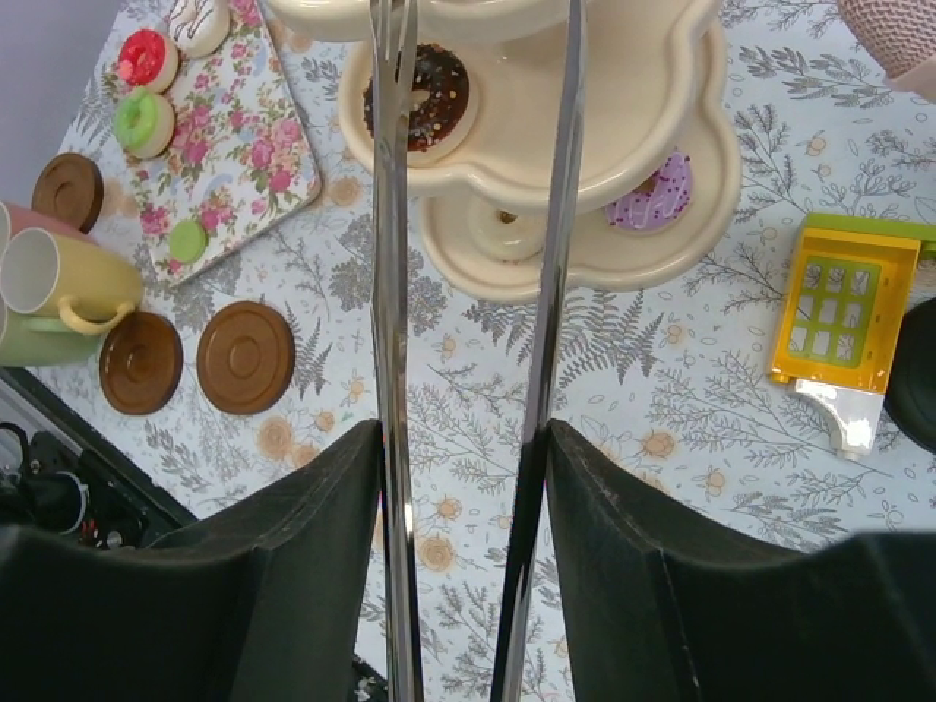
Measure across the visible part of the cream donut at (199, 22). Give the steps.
True size ~ 6.4 cm
Edge pixels: (168, 29), (228, 29)
Apparent size = 228 - 168 = 60 px
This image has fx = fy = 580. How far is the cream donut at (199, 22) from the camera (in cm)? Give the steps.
Depth = focal length * true size / apparent size = 580 * 6.4 / 60 = 61.9 cm
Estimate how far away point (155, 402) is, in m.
0.583
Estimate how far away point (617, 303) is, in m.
0.437
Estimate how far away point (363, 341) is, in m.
0.512
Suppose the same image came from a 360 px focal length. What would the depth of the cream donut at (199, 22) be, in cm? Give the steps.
Depth = focal length * true size / apparent size = 360 * 6.4 / 60 = 38.4 cm
